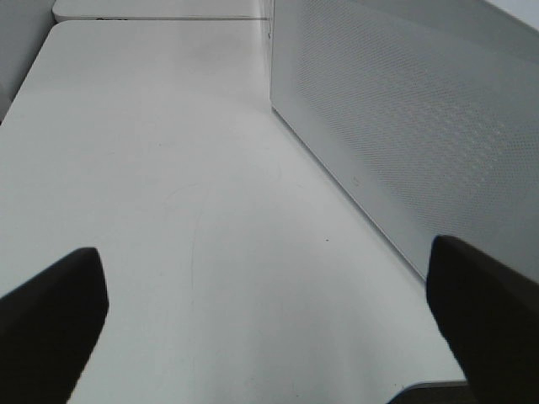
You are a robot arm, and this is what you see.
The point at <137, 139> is 0.000 m above the table.
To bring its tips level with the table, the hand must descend 0.241 m.
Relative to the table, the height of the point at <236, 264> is 0.000 m.
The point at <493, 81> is 0.208 m above the table.
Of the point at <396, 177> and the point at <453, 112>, the point at <396, 177> is lower.
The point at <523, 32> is 0.240 m above the table.
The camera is 0.353 m above the table.
